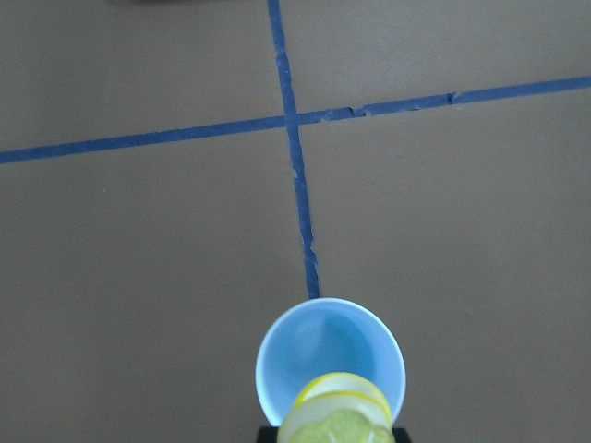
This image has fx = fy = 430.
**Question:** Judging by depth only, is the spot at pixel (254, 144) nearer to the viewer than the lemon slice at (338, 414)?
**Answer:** No.

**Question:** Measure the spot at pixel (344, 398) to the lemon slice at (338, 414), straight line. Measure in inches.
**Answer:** About 0.3 in.

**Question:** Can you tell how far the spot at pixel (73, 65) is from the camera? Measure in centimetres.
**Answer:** About 35.4 cm.

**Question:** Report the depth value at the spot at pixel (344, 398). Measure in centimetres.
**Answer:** About 14.3 cm.

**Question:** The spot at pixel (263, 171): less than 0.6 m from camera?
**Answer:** Yes.

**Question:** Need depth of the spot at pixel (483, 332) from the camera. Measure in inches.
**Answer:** About 12.0 in.

